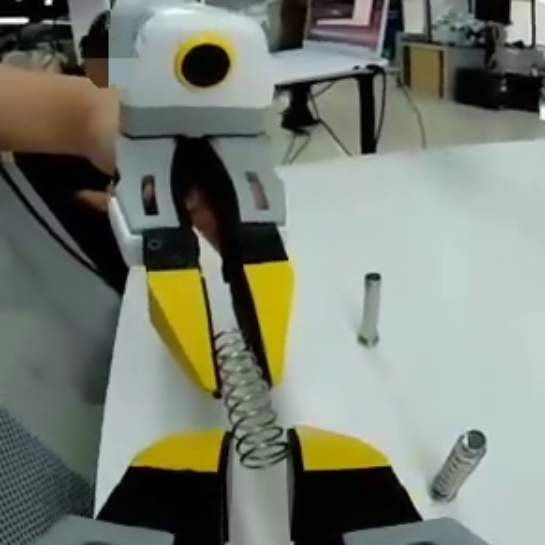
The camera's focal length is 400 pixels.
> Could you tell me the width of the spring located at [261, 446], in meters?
around 0.016 m
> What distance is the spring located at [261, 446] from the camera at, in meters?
around 0.118 m
